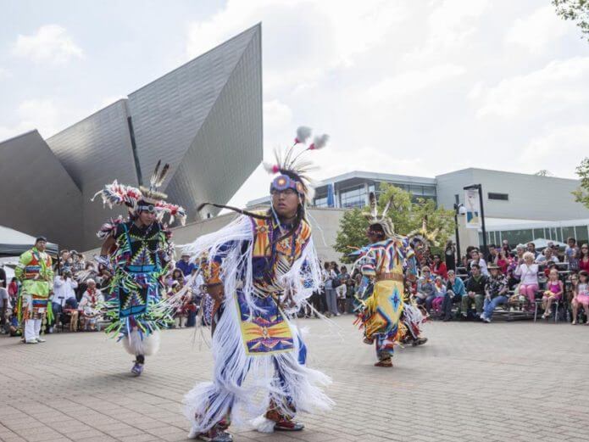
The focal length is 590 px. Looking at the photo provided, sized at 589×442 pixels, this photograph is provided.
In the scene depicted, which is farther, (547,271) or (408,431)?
(547,271)

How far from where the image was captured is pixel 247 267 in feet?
13.0

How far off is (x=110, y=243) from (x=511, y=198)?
64456 mm

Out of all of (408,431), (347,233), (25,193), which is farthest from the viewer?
(25,193)

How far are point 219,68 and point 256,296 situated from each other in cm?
3320

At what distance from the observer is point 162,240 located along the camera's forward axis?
7.09 metres

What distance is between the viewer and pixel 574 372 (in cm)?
621

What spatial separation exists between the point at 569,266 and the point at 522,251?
59.1 inches

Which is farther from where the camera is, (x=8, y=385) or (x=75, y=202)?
(x=75, y=202)

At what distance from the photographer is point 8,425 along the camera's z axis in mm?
4316

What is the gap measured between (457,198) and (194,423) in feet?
207

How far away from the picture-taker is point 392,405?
4.77 metres

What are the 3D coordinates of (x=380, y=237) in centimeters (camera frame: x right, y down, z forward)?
(110, 22, 760)

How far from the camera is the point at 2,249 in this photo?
1679 centimetres

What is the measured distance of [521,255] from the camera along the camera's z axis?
49.0ft

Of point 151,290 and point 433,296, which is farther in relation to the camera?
point 433,296

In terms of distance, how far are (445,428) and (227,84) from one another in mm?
33644

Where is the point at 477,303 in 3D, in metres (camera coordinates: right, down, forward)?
(4.49, 2.02, 14.43)

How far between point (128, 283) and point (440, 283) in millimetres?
10792

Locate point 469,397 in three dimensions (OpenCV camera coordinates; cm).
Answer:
(150, 150, 502)

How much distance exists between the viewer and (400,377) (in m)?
6.26

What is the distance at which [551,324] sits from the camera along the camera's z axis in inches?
503

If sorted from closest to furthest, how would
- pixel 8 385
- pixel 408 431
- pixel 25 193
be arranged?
1. pixel 408 431
2. pixel 8 385
3. pixel 25 193
